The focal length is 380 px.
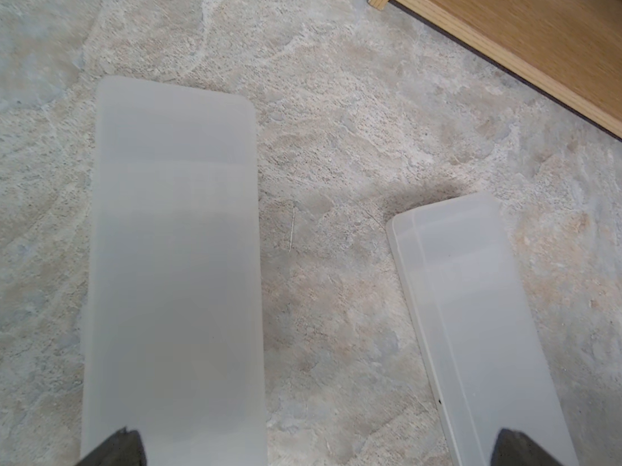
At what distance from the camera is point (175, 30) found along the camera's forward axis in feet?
0.651

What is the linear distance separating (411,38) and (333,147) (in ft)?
0.346

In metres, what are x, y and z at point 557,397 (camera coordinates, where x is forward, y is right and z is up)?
(0.234, 0.155, -0.097)

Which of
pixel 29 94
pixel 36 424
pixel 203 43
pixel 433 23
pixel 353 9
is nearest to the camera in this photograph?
pixel 36 424

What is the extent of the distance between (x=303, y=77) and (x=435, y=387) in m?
0.184

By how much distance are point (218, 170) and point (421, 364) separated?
0.488ft

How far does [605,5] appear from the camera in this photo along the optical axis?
321mm

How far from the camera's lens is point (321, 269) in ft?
0.666

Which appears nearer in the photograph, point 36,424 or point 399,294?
point 36,424

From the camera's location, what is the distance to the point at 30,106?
168mm

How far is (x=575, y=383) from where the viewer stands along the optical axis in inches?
10.14

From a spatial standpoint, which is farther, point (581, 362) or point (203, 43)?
point (581, 362)

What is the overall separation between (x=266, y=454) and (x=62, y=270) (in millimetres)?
115

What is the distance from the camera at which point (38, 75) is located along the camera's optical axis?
171mm

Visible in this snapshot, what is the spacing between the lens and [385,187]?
22.9 cm

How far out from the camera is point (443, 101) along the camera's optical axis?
260 millimetres

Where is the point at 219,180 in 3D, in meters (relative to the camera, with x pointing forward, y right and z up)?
(0.168, -0.040, 0.022)

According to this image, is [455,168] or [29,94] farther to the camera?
[455,168]

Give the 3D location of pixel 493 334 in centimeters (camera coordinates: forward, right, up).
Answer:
(22.7, 11.1, -5.8)

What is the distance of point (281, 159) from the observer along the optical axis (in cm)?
20.7

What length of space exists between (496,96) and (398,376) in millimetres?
208

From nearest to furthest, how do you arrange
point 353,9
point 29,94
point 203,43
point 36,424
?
point 36,424
point 29,94
point 203,43
point 353,9
